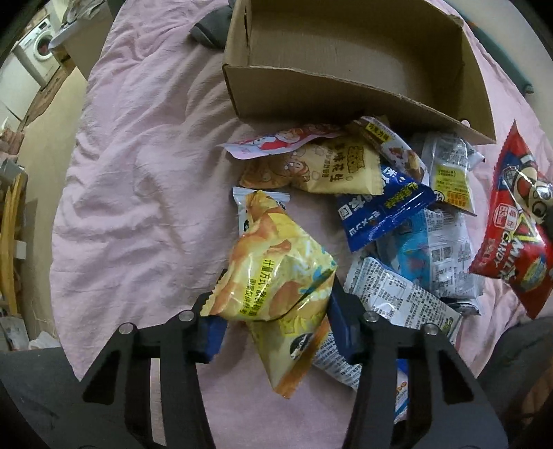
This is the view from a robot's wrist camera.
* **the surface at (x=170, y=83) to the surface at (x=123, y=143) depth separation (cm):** 3
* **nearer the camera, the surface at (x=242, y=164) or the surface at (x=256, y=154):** surface at (x=256, y=154)
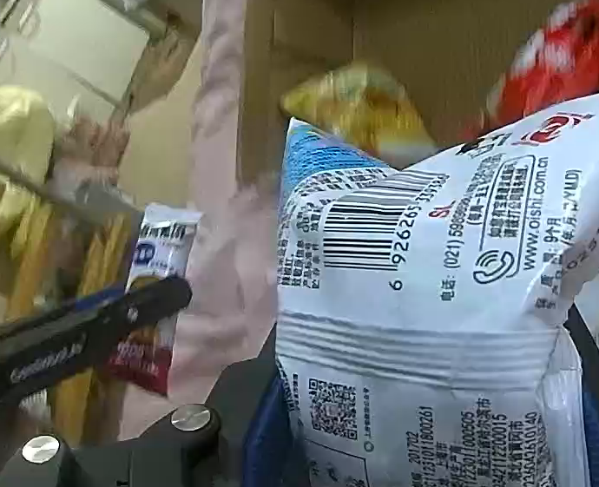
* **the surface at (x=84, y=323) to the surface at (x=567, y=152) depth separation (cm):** 13
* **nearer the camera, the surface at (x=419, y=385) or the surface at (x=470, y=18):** surface at (x=419, y=385)
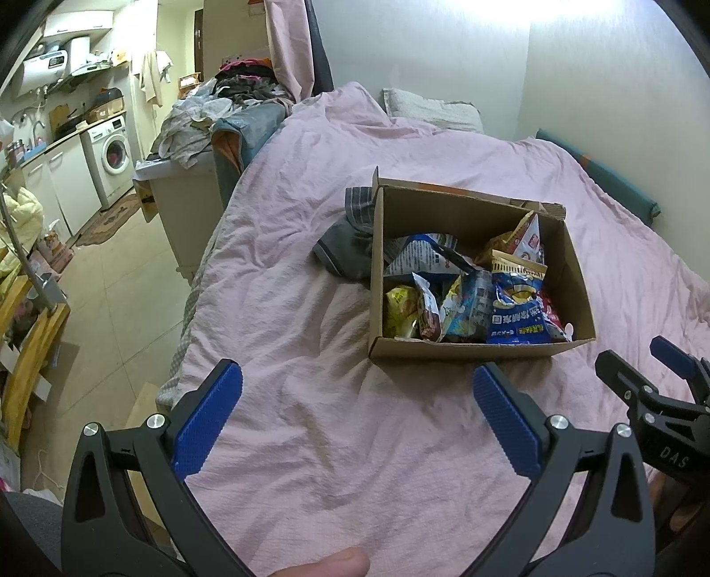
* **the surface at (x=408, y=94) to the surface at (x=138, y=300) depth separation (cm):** 37
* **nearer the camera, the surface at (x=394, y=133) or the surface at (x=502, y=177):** surface at (x=502, y=177)
